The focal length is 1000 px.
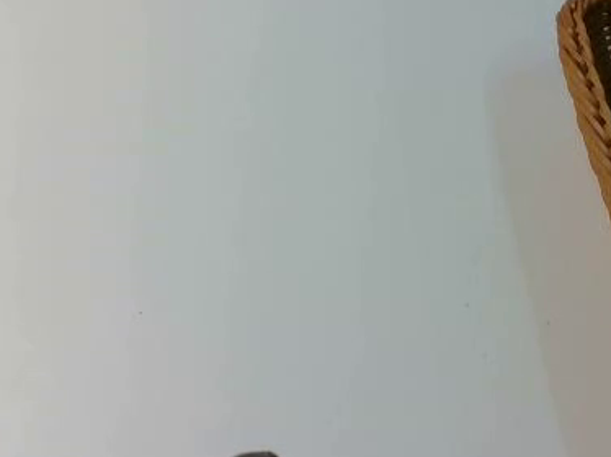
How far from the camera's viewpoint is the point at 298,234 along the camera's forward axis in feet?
1.73

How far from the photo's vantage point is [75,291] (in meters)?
0.51

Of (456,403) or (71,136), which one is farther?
(71,136)

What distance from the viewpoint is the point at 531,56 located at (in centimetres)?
61.8

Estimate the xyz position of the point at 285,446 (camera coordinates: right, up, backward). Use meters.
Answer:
(-0.009, -0.097, -0.444)

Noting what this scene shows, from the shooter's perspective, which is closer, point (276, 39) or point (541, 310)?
point (541, 310)

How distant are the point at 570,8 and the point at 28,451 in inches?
14.07

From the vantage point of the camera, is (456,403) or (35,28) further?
(35,28)

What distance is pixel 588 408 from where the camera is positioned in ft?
1.48

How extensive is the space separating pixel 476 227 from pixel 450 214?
0.02m

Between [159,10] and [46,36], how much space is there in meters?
0.07

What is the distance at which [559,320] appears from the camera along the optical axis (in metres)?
0.48

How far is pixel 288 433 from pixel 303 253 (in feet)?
0.34

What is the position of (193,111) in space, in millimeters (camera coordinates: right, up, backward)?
(-66, 69, -594)

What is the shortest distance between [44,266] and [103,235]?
0.112 ft

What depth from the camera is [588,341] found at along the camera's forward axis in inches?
18.66

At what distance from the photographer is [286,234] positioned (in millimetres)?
527

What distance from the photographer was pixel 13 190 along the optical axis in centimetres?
55.6

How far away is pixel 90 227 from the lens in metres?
0.54

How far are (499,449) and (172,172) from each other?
0.24m

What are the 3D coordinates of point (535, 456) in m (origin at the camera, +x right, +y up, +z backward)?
(0.100, -0.100, -0.435)
